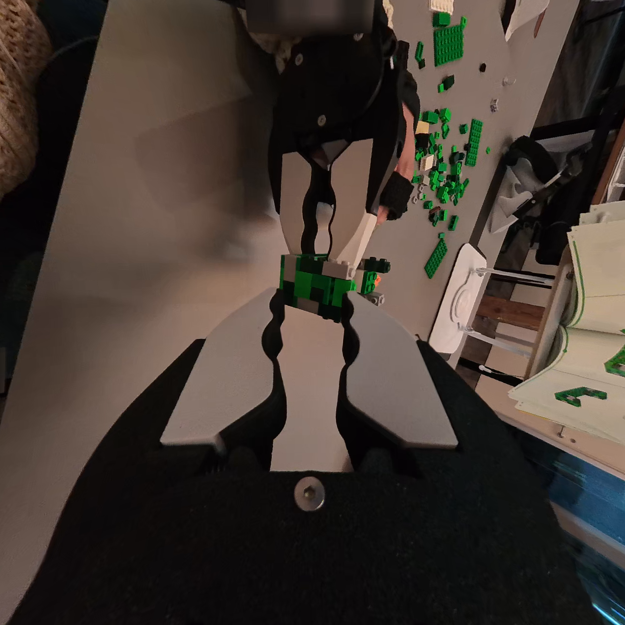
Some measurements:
Straight-line distance, the surface at <366, 435> to the surface at <617, 1>: 196.3 inches.
In the real scene, the surface at <438, 274> and the surface at <316, 451> are separated by 14.5 inches, point to point.
The surface at <124, 171> has a depth from the camera of 6.7 inches.
